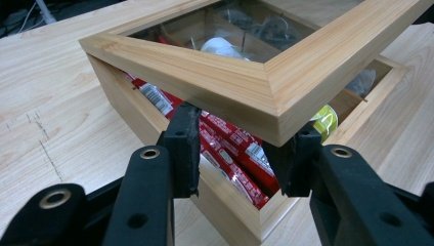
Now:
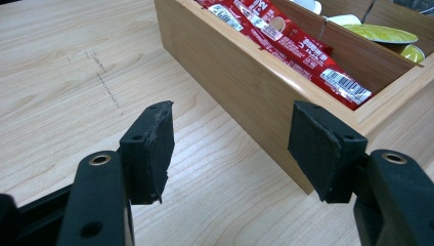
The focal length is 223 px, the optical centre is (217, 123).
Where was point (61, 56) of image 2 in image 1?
[0, 123]
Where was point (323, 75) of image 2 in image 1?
[248, 151]
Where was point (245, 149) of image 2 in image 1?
[186, 216]
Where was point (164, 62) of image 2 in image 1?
[110, 121]
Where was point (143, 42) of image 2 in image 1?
[90, 99]
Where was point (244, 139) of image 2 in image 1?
[186, 206]
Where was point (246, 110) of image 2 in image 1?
hidden
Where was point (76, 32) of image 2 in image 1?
[17, 90]
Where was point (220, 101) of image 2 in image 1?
hidden
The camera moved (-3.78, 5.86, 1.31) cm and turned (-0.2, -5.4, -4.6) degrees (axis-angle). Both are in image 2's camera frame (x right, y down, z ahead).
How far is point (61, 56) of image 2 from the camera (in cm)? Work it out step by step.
In image 1: (0, 123)
Lens distortion: small
Without the rotation = (0, 123) rotated by (0.2, 5.4, 4.6) degrees = (38, 107)
Shift in y = 107 - 56 = 51 px
Pixels from centre = 107 - 123 = -16 px
Depth = (focal length · move down - pixels from centre · move ahead) / shift = (223 · 5.86 - (-16) · 1.31) / 51 = (1306.78 - (-20.96)) / 51 = 1327.74 / 51 = 26.0 cm
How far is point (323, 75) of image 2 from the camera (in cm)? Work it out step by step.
In image 1: (248, 151)
Lens distortion: small
Without the rotation = (248, 151) rotated by (0.2, 5.4, 4.6) degrees = (267, 154)
Shift in y = 154 - 75 = 79 px
Pixels from centre = 154 - 123 = 31 px
Depth = (focal length · move down - pixels from centre · move ahead) / shift = (223 · 5.86 - 31 · 1.31) / 79 = (1306.78 - 40.61) / 79 = 1266.17 / 79 = 16.0 cm
